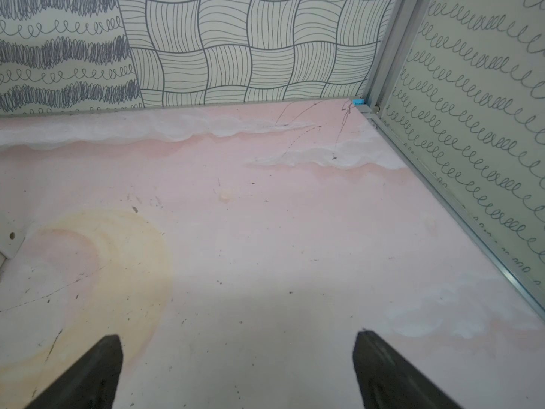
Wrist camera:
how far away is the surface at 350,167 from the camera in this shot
Around 31.3 cm
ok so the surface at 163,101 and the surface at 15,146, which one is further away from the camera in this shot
The surface at 163,101
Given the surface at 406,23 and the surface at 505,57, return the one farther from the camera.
The surface at 406,23
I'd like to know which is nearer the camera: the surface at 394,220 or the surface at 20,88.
The surface at 394,220
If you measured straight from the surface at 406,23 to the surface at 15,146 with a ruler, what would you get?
Around 55.1 cm
